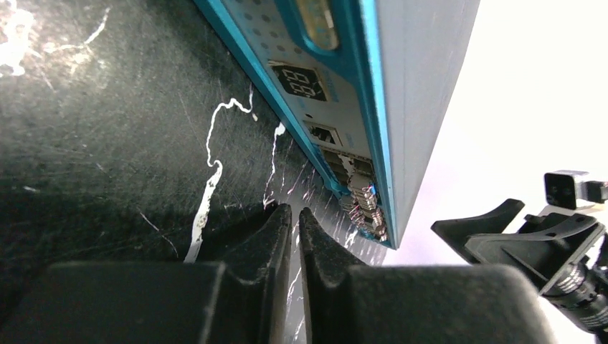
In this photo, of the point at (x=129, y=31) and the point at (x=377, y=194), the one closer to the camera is the point at (x=129, y=31).
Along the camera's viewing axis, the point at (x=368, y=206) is 172mm out.
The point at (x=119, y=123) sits 65mm from the camera.
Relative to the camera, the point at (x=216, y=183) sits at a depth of 100mm.
